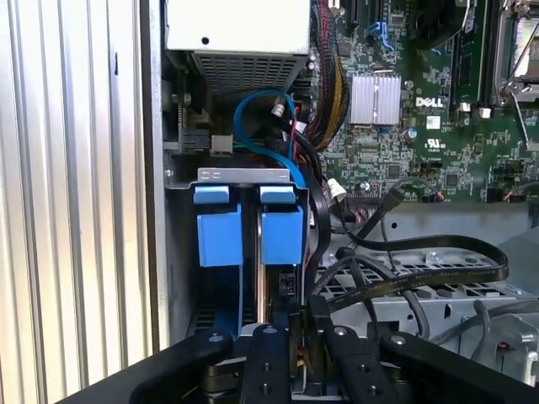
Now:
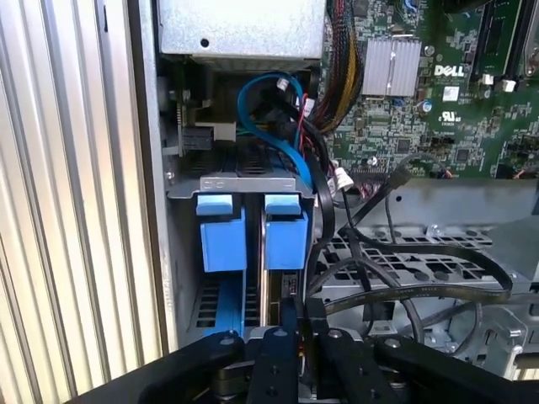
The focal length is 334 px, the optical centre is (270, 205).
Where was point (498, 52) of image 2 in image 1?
[471, 83]
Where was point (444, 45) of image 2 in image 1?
[421, 80]
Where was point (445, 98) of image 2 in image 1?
[428, 127]
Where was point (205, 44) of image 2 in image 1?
[206, 41]
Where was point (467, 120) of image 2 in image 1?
[452, 147]
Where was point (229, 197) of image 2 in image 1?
[226, 188]
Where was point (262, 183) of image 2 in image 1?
[257, 174]
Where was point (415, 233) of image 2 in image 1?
[414, 261]
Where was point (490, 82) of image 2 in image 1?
[467, 109]
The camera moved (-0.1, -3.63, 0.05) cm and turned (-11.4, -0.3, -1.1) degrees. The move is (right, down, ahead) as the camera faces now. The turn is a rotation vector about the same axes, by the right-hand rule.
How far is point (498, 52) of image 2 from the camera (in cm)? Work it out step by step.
Same point in image 1: (471, 83)
Lens distortion: small
Without the rotation = (471, 83) rotated by (11.4, 0.3, 1.1) degrees = (497, 5)
Disparity in y = 5 - 52 = -47 px
Pixels from centre = 5 - 205 = -200 px
Depth = (focal length * move down - pixels from centre * move ahead) / disparity = (334 * (-3.63) - (-200) * 0.05) / (-47) = (-1212.42 - (-10)) / (-47) = -1202.42 / (-47) = 25.6 cm
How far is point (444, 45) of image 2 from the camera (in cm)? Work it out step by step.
Same point in image 1: (421, 80)
Lens distortion: small
Without the rotation = (421, 80) rotated by (11.4, 0.3, 1.1) degrees = (442, 0)
Disparity in y = 0 - 45 = -45 px
Pixels from centre = 0 - 205 = -205 px
Depth = (focal length * move down - pixels from centre * move ahead) / disparity = (334 * (-3.63) - (-205) * 0.05) / (-45) = (-1212.42 - (-10.25)) / (-45) = -1202.17 / (-45) = 26.7 cm
